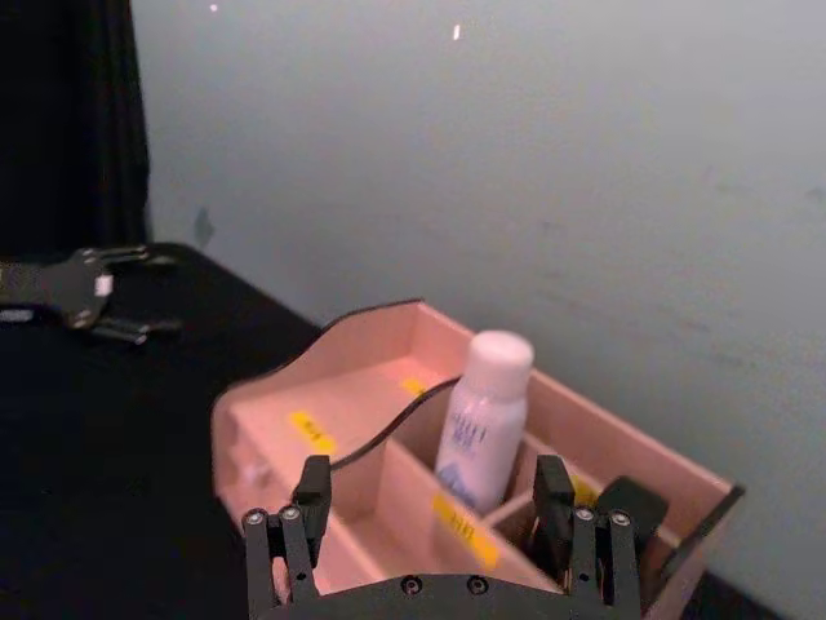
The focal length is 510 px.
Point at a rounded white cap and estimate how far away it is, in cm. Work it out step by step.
Pixel: (500, 355)
Opposite edges: (491, 395), (506, 332)
Apparent size = √((506 - 491)² + (395 - 332)²) = 65 px
Actual size ≈ 3.6 cm
Depth = focal length · actual size / apparent size = 510 · 3.6 / 65 = 28.2 cm
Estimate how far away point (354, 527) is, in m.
0.333
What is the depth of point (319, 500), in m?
0.144
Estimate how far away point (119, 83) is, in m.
0.875
